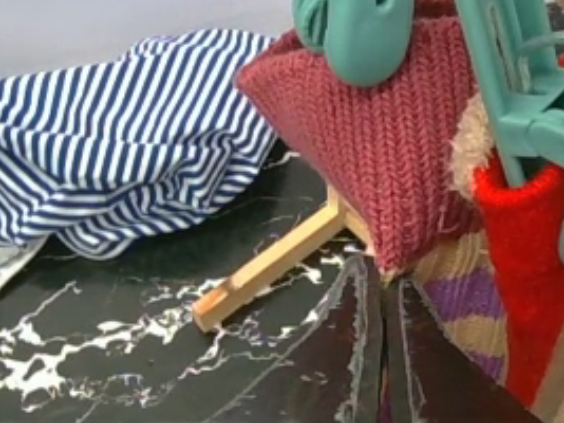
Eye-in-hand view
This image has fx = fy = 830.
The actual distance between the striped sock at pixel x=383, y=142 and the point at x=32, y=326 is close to 19.9 inches.
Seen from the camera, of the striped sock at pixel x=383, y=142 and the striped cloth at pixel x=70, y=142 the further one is the striped cloth.
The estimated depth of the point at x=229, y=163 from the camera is 24.3 inches.
